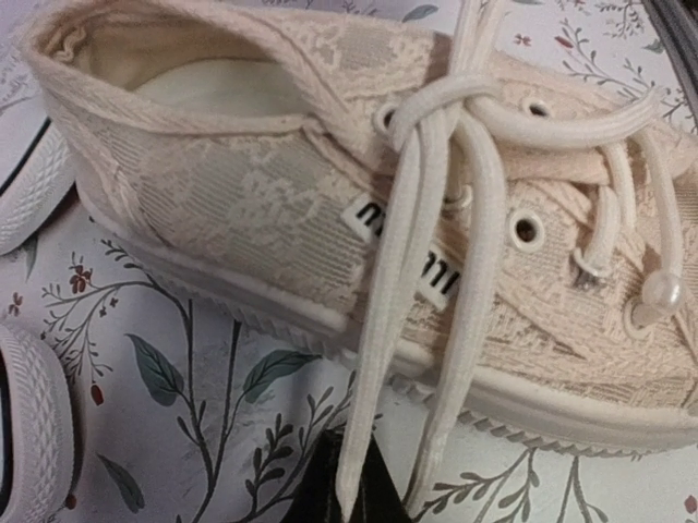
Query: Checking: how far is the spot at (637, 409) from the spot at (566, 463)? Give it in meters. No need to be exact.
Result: 0.04
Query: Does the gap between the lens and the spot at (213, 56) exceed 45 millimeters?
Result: yes
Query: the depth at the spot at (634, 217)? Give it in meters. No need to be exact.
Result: 0.06
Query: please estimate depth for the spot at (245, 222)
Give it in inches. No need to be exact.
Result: 3
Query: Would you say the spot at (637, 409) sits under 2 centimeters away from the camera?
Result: no
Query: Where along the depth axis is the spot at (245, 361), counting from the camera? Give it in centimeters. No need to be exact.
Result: 11
